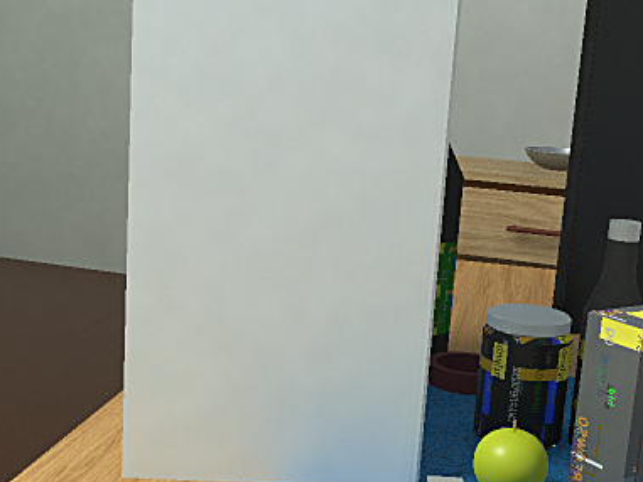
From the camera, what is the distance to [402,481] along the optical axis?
0.955 m

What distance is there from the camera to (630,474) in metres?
0.910

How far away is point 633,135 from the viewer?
3.660ft

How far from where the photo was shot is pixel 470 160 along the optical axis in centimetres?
244.4

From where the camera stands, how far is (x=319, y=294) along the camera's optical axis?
921 millimetres

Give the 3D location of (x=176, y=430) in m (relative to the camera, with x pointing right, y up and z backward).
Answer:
(-0.126, -0.165, -0.940)

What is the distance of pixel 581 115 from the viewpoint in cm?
107.9

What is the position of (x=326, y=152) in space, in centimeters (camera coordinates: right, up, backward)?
(0.4, 7.3, -89.9)

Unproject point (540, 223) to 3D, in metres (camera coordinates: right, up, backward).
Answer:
(0.423, 0.034, -2.095)

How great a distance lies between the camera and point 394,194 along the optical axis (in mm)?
908

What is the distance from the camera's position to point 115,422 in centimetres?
108.0

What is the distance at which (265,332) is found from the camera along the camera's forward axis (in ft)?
3.039
